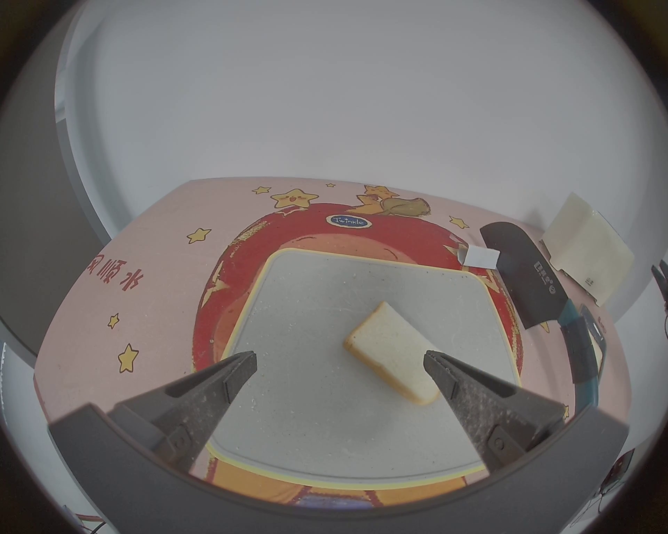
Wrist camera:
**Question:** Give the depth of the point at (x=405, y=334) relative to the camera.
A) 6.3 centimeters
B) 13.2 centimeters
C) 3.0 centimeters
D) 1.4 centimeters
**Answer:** B) 13.2 centimeters

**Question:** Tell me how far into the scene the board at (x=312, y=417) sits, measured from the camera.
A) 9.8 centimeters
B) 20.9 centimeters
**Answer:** A) 9.8 centimeters

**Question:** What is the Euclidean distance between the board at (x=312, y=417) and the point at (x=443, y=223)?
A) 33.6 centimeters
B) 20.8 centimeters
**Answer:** A) 33.6 centimeters

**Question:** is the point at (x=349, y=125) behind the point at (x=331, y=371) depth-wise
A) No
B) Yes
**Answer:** B) Yes

